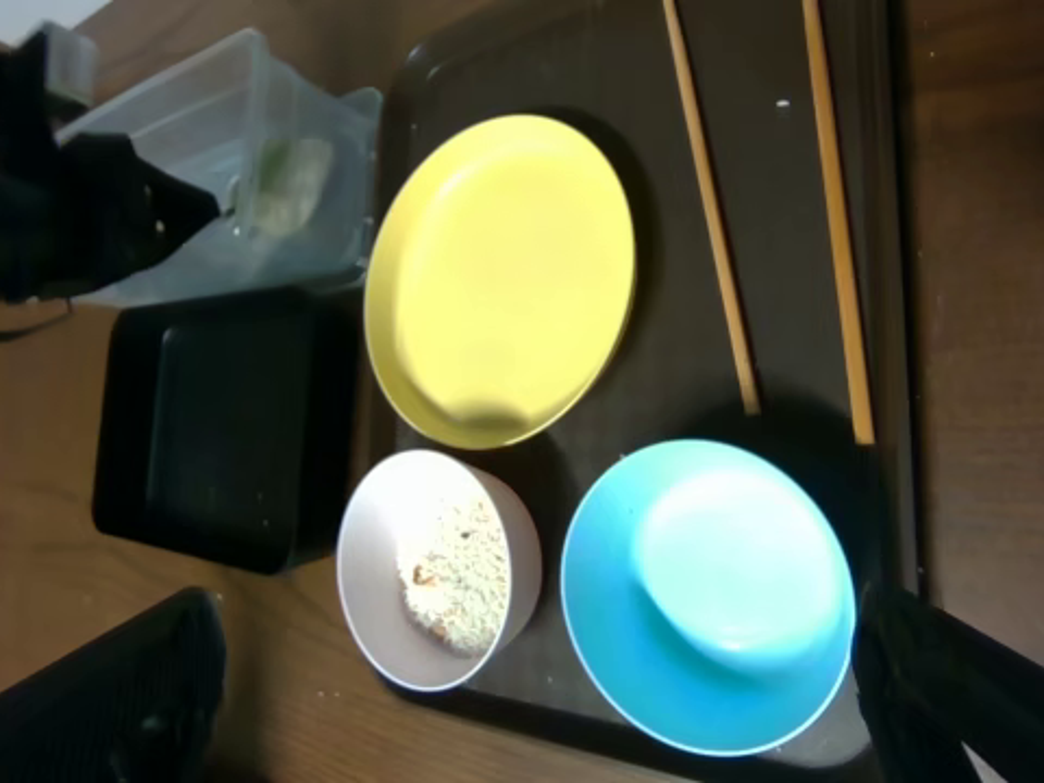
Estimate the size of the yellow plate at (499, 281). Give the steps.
True size: about 18.2 cm
Edge pixels: (500, 118), (500, 444)
Apparent size = 444 - 118 = 326 px
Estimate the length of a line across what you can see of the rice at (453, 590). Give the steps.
True size: about 7.8 cm
Edge pixels: (453, 503), (453, 649)
Apparent size = 649 - 503 = 146 px
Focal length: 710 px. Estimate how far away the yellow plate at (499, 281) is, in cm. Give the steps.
Distance from the camera = focal length * true size / apparent size = 710 * 18.2 / 326 = 39.6 cm
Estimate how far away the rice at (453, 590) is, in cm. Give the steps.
Distance from the camera = focal length * true size / apparent size = 710 * 7.8 / 146 = 37.9 cm
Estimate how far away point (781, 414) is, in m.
0.306
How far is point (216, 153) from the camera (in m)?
0.558
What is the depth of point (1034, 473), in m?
0.255
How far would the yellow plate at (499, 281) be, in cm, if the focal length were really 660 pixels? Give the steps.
Distance from the camera = focal length * true size / apparent size = 660 * 18.2 / 326 = 36.8 cm
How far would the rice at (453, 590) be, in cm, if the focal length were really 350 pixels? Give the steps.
Distance from the camera = focal length * true size / apparent size = 350 * 7.8 / 146 = 18.7 cm
